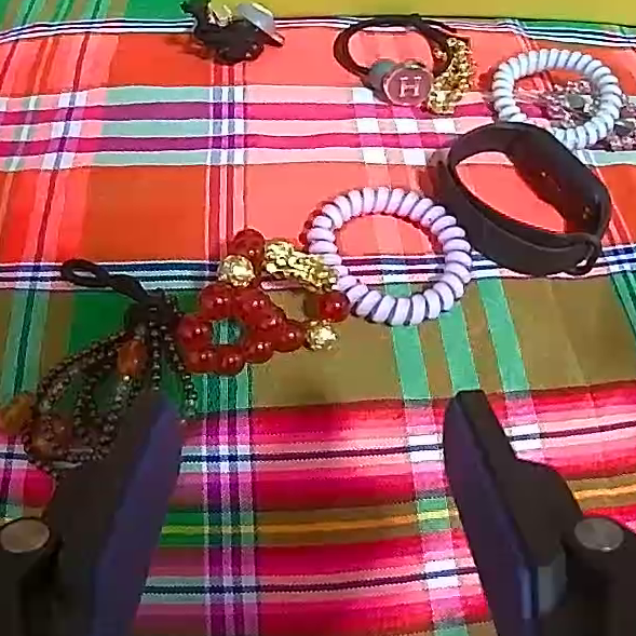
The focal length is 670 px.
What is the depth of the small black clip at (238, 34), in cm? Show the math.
Real span ≈ 3.7 cm
Endpoints: (192, 34), (279, 34)
Span in pixels = 279 - 192 = 87 px
Distance = focal length · real span / span in pixels = 670 · 3.7 / 87 = 28.5 cm
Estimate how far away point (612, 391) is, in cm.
19.2
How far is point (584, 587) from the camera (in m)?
0.069
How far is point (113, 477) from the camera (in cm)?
8.9
